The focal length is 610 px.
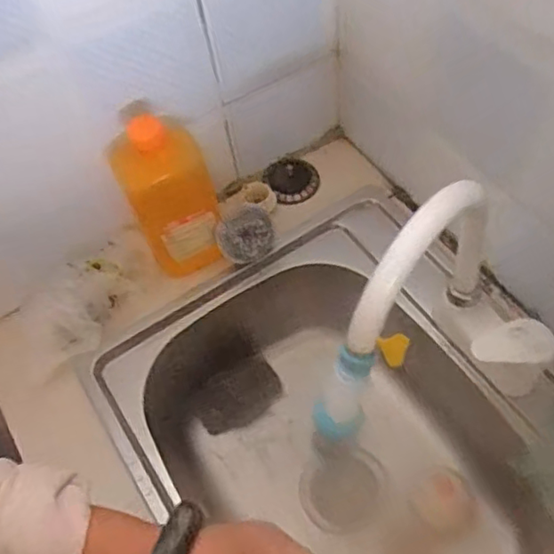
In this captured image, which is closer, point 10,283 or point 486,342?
point 486,342

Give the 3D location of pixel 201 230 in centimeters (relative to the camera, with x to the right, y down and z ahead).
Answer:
(-8.3, -5.1, 68.9)

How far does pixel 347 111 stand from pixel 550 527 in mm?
517

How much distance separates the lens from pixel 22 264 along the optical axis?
0.675 m

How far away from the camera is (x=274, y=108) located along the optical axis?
73.8 centimetres

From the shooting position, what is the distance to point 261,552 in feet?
1.222

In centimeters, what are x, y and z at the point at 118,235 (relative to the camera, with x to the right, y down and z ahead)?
(-18.0, -4.7, 71.2)

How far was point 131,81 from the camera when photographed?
0.614 metres

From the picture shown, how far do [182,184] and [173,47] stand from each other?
13.0 cm

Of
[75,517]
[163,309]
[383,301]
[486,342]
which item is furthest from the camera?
[163,309]

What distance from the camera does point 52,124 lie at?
1.979 ft

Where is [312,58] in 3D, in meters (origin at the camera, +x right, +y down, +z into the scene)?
(0.041, -0.248, 0.707)

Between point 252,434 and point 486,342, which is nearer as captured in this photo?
point 486,342

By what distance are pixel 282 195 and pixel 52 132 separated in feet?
0.911

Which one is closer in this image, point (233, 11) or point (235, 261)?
point (233, 11)

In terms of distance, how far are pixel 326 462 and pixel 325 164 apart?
38.5 centimetres

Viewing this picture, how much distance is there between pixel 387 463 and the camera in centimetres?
73.4

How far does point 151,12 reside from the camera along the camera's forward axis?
0.579m

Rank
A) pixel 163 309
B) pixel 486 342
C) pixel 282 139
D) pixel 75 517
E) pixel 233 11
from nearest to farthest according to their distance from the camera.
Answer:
pixel 75 517
pixel 486 342
pixel 233 11
pixel 163 309
pixel 282 139

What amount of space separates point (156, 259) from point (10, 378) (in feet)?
0.695

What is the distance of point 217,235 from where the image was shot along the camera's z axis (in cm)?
69.5

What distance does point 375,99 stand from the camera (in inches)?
29.37

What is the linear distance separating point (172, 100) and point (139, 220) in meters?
0.130
